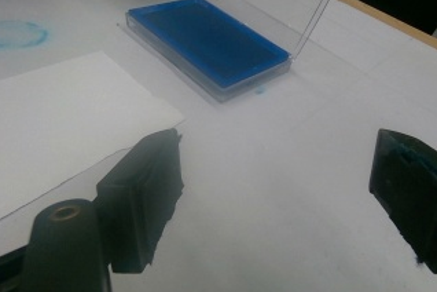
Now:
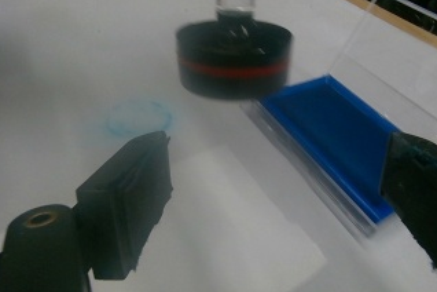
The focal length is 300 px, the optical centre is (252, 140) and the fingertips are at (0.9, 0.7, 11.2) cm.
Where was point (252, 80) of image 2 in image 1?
out of view
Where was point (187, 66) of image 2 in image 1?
out of view
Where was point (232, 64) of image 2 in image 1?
out of view
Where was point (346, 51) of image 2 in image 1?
out of view
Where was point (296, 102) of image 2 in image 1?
[167, 16]
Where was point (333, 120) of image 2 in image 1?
[198, 27]
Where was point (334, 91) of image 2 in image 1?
[203, 8]
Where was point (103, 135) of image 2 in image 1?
out of view
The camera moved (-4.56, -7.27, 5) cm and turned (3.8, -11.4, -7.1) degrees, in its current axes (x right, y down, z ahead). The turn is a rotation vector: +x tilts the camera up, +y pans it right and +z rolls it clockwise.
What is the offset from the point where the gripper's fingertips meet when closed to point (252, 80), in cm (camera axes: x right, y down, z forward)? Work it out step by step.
Same point in image 1: out of view, so can't triangulate
Estimated depth ≈ 12.4 cm
Right of the camera = (x − centre x) × depth / focal length = (252 − 252) × 12.4 / 300 = 0.0 cm
Down from the camera = (y − centre y) × depth / focal length = (80 − 140) × 12.4 / 300 = -2.5 cm
From the fingertips = (right, down, depth) − fingertips = (0.0, -2.5, 12.4) − (0.9, 0.7, 11.2) = (-0.9, -3.2, 1.2) cm
If I closed now, would that point be between the fingertips? no
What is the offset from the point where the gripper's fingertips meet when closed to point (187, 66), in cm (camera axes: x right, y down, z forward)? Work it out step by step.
Same point in image 1: out of view, so can't triangulate
Estimated depth ≈ 12.8 cm
Right of the camera = (x − centre x) × depth / focal length = (187 − 252) × 12.8 / 300 = -2.8 cm
Down from the camera = (y − centre y) × depth / focal length = (66 − 140) × 12.8 / 300 = -3.2 cm
From the fingertips = (right, down, depth) − fingertips = (-2.8, -3.2, 12.8) − (0.9, 0.7, 11.2) = (-3.7, -3.9, 1.6) cm
If I closed now, would that point be between the fingertips? no
